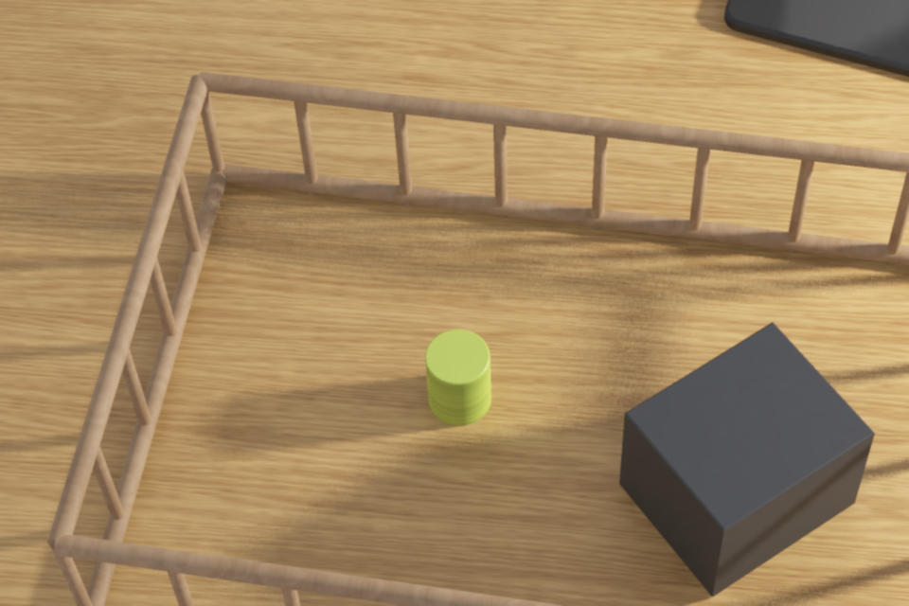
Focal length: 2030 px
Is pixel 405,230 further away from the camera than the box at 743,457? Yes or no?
Yes
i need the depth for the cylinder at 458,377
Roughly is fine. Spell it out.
Ninety-two centimetres
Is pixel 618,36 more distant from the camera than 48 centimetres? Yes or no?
Yes
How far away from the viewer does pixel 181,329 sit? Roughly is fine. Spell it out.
Ninety-seven centimetres
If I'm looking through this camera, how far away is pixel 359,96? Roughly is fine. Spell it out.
Ninety-five centimetres
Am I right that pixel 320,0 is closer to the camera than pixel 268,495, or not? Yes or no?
No
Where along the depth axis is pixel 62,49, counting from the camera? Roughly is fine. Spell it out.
One hundred eight centimetres
